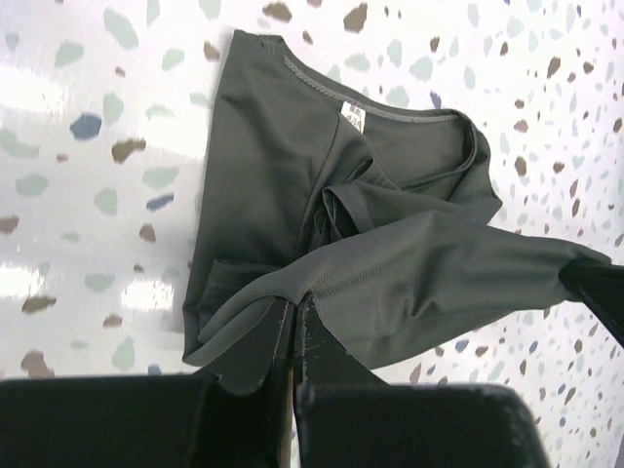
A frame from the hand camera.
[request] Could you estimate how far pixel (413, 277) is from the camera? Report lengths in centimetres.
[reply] Approx. 24.0 centimeters
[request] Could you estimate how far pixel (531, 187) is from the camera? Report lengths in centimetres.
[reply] Approx. 38.1 centimeters
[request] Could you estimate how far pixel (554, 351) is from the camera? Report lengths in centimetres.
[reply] Approx. 45.0 centimeters
